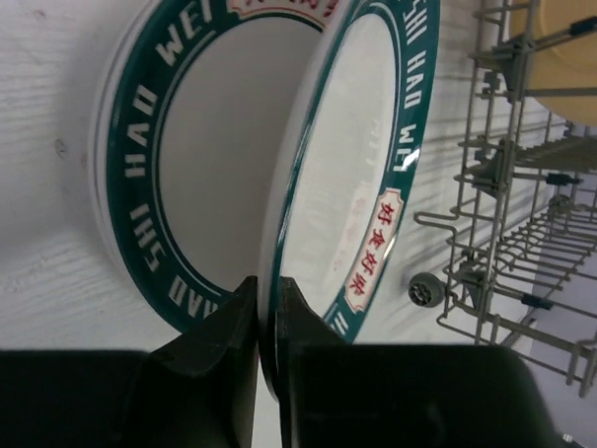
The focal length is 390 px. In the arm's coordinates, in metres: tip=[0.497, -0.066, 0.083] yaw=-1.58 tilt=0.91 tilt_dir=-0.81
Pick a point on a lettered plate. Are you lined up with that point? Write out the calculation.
Lettered plate: at (354, 133)
Going straight down, the gripper lands at: (196, 251)
Error right in the picture ≈ 0.095 m
Error up in the picture ≈ 0.053 m
Picture right, in the arm's axes = (cos(yaw), sin(yaw)) = (cos(-1.58), sin(-1.58)) = (-0.009, -1.000)
Picture up, in the arm's axes = (-sin(yaw), cos(yaw)) = (1.000, -0.009)
Move = error right × picture right + error up × picture up = 0.095 × (-0.009, -1.000) + 0.053 × (1.000, -0.009) = (0.052, -0.095) m
Target = tip + move = (0.497, -0.066) + (0.052, -0.095) = (0.549, -0.161) m
Distance to move = √(0.052² + (-0.095)²) = 0.108 m
Lined up (within 0.02 m)? 0.108 ≥ 0.02, so no
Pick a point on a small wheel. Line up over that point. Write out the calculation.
Small wheel: at (426, 290)
Going straight down, the gripper lands at: (196, 251)
Error right in the picture ≈ 0.243 m
Error up in the picture ≈ -0.098 m
Picture right, in the arm's axes = (cos(yaw), sin(yaw)) = (cos(-1.58), sin(-1.58)) = (-0.009, -1.000)
Picture up, in the arm's axes = (-sin(yaw), cos(yaw)) = (1.000, -0.009)
Move = error right × picture right + error up × picture up = 0.243 × (-0.009, -1.000) + (-0.098) × (1.000, -0.009) = (-0.100, -0.242) m
Target = tip + move = (0.497, -0.066) + (-0.100, -0.242) = (0.397, -0.308) m
Distance to move = √((-0.100)² + (-0.242)²) = 0.262 m
Lined up before moving (within 0.02 m)? 0.262 ≥ 0.02, so no
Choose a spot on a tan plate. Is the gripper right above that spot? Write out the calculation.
Tan plate: at (567, 64)
Going straight down, the gripper lands at: (196, 251)
Error right in the picture ≈ 0.286 m
Error up in the picture ≈ 0.100 m
Picture right, in the arm's axes = (cos(yaw), sin(yaw)) = (cos(-1.58), sin(-1.58)) = (-0.009, -1.000)
Picture up, in the arm's axes = (-sin(yaw), cos(yaw)) = (1.000, -0.009)
Move = error right × picture right + error up × picture up = 0.286 × (-0.009, -1.000) + 0.100 × (1.000, -0.009) = (0.097, -0.287) m
Target = tip + move = (0.497, -0.066) + (0.097, -0.287) = (0.594, -0.353) m
Distance to move = √(0.097² + (-0.287)²) = 0.303 m
Lined up (within 0.02 m)? 0.303 ≥ 0.02, so no
